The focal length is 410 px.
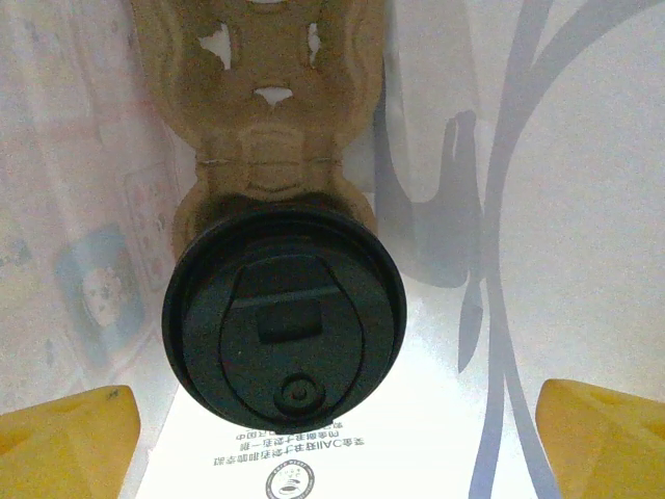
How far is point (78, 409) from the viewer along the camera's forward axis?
0.257 feet

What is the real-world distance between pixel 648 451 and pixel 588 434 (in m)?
0.01

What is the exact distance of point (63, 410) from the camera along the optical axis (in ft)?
0.26

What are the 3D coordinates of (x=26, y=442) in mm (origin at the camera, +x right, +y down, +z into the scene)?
(-51, 32, 66)

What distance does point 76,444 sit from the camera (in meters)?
0.07

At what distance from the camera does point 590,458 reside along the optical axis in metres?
0.08

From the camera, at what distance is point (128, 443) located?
3.57 inches

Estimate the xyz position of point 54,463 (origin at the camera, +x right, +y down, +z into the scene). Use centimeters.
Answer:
(-4.7, 3.6, 6.8)

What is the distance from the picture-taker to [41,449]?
2.59 inches

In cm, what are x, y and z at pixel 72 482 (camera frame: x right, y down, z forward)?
(-4.7, 4.2, 7.2)

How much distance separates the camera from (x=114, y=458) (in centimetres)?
8.6

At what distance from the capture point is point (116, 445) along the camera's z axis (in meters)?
0.09

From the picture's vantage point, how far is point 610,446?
0.231ft
